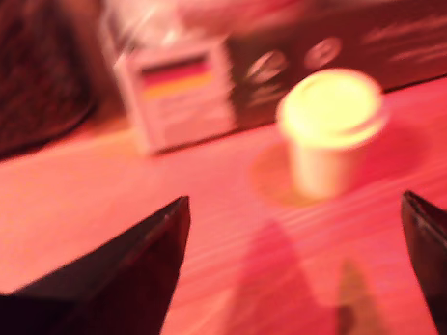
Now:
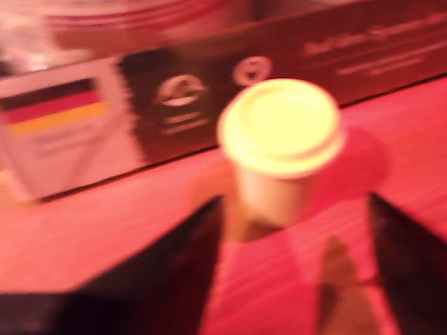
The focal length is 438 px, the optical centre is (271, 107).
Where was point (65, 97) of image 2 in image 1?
[185, 68]
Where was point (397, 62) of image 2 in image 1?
out of view
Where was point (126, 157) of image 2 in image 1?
[222, 121]
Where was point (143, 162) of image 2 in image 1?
[233, 126]
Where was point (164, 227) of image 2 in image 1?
[254, 177]
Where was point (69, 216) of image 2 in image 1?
[178, 167]
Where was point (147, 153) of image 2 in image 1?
[237, 119]
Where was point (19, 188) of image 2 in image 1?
[144, 142]
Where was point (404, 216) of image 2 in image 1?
on the gripper
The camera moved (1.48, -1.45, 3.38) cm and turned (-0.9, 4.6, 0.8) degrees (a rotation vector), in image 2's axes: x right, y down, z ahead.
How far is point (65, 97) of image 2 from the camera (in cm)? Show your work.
Match in image 1: (185, 68)
Lens distortion: small
Without the rotation = (185, 68) rotated by (0.9, -4.6, -0.8) degrees = (147, 62)
Shift in x = 147 - 65 = 82 px
Pixels from centre = 147 - 271 = -124 px
Depth = (focal length * move right - pixels from centre * move ahead) / shift = (438 * 1.48 - (-124) * 3.38) / 82 = (648.24 - (-419.12)) / 82 = 1067.36 / 82 = 13.0 cm
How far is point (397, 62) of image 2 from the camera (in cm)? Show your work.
Match in image 1: out of view, so can't triangulate
Depth by eye ≈ 19.4 cm
